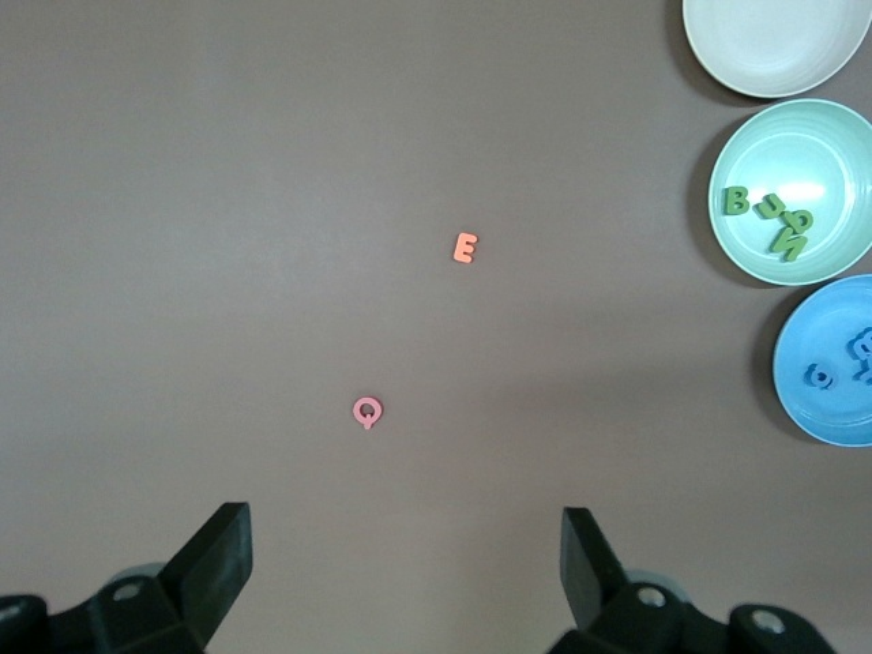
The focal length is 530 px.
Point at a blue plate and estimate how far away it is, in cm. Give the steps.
Pixel: (822, 361)
Endpoints: (822, 288), (822, 440)
Size in the image = 440 - 288 = 152 px
Actual size ~ 17.7 cm
Distance = focal length * actual size / size in the image = 530 * 17.7 / 152 = 61.7 cm
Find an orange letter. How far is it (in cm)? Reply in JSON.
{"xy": [465, 248], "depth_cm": 60.0}
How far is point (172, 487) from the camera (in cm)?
64.9
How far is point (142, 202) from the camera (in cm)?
60.5
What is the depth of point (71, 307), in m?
0.622
